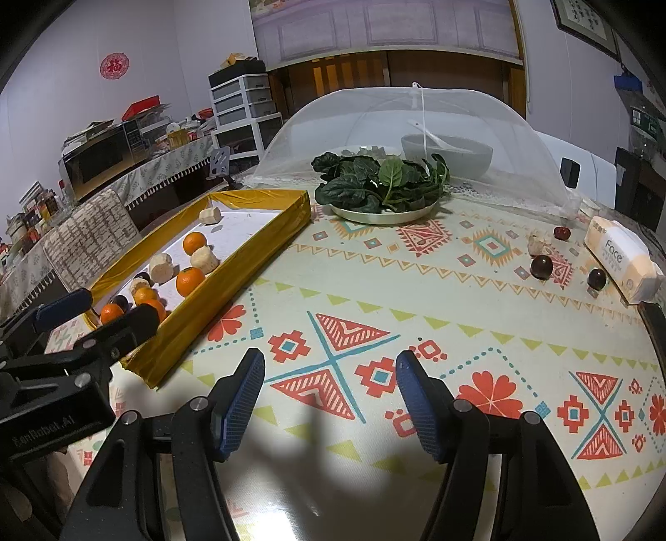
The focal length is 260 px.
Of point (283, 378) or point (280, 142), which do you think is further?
point (280, 142)

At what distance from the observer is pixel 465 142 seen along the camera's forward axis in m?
0.403

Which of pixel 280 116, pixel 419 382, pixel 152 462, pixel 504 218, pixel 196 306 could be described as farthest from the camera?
pixel 280 116

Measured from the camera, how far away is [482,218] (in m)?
0.322

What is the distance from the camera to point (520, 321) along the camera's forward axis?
0.603 feet

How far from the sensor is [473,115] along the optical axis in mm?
355

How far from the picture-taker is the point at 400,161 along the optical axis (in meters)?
0.314

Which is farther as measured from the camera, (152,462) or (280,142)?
(280,142)

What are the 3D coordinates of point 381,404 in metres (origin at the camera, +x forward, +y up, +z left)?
(0.157, -0.079, -0.036)

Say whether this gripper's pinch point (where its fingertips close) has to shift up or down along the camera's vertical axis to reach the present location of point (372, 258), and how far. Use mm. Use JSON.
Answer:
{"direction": "up", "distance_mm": 69}

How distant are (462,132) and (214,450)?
1.897ft

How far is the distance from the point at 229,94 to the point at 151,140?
0.598 meters

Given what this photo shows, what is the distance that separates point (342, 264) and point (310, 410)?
6.38 inches

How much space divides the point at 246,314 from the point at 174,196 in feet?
6.467

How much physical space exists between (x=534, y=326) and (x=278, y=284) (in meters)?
0.260

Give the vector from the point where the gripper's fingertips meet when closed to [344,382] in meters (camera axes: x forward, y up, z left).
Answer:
(0.044, -0.031, -0.010)

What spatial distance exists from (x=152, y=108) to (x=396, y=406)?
199.3cm

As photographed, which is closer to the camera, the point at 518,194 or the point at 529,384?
the point at 529,384

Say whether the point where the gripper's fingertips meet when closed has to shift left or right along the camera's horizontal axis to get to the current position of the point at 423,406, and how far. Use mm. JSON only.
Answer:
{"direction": "right", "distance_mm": 33}

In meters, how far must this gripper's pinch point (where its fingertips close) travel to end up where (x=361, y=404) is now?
0.056

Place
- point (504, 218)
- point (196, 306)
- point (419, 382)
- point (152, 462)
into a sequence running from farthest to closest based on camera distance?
1. point (504, 218)
2. point (196, 306)
3. point (419, 382)
4. point (152, 462)

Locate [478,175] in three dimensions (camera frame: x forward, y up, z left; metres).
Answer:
(0.347, 0.188, -0.251)

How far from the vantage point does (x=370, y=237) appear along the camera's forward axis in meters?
0.311

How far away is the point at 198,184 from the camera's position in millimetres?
1581

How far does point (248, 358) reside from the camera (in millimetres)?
105

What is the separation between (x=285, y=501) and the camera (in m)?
0.113

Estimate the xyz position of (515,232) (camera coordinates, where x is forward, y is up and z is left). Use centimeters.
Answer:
(28.7, 7.9, -26.5)
